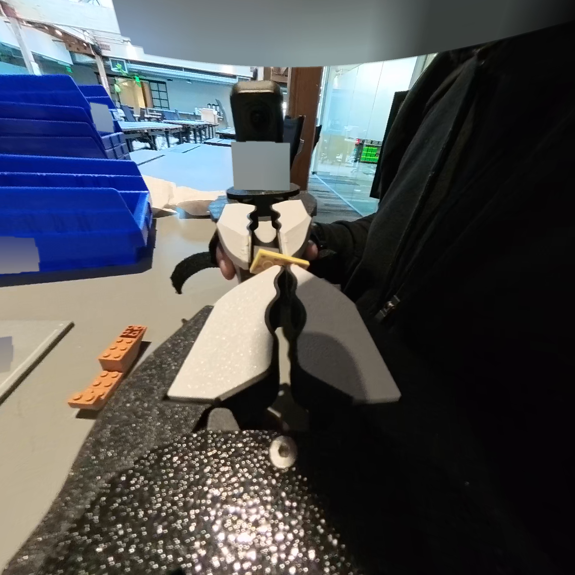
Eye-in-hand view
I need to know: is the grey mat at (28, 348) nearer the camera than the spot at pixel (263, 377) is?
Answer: no
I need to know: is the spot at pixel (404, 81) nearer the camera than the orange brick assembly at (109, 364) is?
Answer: no
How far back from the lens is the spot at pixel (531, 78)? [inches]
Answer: 5.2 in from the camera.
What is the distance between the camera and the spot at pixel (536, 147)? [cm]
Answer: 13.3 cm or so.
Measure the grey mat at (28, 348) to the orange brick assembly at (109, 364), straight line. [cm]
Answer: approx 8.1 cm
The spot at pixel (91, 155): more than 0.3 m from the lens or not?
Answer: yes
